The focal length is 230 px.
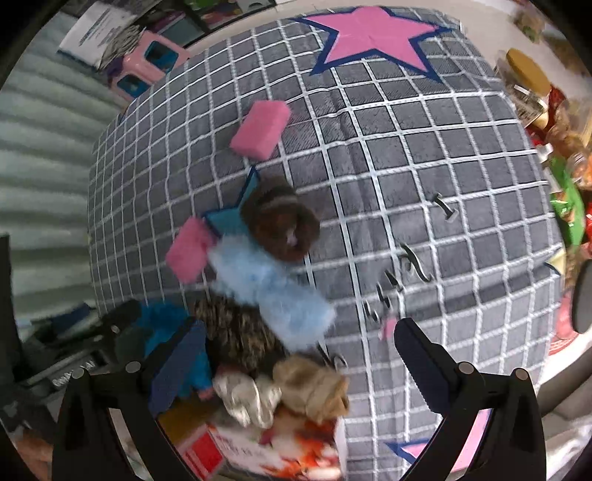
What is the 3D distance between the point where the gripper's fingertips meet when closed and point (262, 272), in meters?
0.092

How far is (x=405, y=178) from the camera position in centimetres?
19.7

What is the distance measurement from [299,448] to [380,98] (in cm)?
38.3

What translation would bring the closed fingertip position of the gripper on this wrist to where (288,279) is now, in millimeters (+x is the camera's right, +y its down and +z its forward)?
(-11, -12, 81)

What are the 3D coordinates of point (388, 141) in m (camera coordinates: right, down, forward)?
(0.091, -0.112, 0.198)

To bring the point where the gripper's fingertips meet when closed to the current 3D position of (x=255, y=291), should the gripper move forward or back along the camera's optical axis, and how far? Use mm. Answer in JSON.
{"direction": "forward", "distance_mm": 85}

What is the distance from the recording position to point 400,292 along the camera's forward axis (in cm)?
20.6

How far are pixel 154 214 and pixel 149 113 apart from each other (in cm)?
19.6

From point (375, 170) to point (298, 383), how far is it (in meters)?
0.222

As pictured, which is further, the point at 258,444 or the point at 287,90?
the point at 287,90

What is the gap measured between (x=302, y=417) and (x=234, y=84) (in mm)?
409

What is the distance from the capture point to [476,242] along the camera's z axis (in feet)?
0.591

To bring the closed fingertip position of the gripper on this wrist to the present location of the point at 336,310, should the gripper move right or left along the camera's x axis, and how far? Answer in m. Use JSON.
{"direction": "right", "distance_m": 0.037}

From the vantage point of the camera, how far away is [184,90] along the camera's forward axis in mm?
259

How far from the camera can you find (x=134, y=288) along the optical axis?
30.8 cm

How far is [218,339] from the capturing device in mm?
233

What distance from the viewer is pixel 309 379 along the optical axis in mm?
193

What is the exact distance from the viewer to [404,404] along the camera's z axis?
20.7 cm

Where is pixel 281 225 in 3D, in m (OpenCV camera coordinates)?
(-0.014, -0.021, 0.179)

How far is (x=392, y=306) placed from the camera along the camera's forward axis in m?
0.208

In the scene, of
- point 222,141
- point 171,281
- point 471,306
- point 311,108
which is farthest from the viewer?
point 171,281

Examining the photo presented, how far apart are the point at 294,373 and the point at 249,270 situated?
110 mm

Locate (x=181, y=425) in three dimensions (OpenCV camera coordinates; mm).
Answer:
(-140, 205, 187)

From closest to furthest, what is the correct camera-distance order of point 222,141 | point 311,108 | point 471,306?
point 471,306
point 311,108
point 222,141

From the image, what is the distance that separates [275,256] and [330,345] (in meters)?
0.115

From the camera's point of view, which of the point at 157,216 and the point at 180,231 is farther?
the point at 157,216

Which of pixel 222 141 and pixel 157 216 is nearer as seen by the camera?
pixel 222 141
